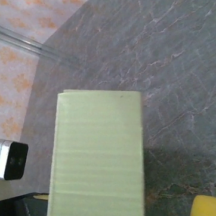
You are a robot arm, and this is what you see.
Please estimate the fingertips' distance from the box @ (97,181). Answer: 0.4 in
